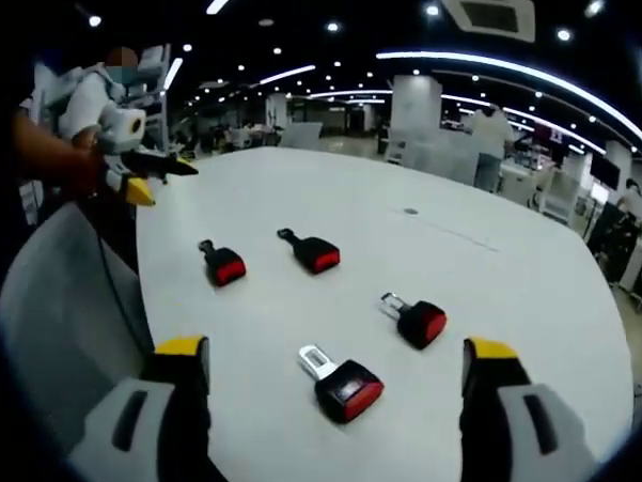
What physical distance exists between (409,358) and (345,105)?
21.766 ft

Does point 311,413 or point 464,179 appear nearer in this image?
point 311,413

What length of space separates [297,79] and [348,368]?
22.659ft

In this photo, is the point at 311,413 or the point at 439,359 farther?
the point at 439,359

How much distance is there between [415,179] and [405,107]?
4.670 metres

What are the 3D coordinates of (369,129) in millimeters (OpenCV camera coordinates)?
(1303, -3049, 5554)

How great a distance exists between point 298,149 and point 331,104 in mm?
5096

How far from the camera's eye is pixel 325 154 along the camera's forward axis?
1.334 meters

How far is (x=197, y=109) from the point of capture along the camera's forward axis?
4688 millimetres

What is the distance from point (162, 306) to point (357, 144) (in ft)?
17.964

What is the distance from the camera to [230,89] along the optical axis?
4.829 meters

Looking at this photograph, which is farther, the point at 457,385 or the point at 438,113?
the point at 438,113

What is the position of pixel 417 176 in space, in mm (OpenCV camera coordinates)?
(442, -297, 945)

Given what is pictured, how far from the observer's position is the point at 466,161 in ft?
3.386

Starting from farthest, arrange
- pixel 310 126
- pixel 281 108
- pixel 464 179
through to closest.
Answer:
1. pixel 281 108
2. pixel 310 126
3. pixel 464 179

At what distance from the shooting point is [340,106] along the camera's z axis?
18.234ft

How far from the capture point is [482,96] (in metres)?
3.771

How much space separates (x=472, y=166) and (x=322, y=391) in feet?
4.317

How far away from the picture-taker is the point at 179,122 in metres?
4.577

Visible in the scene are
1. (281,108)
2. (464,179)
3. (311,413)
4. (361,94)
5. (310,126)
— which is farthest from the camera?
(281,108)

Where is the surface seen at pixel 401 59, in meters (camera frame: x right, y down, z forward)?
(1.696, -3.927, 3.451)

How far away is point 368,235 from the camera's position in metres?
0.449

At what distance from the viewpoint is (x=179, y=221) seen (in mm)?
507
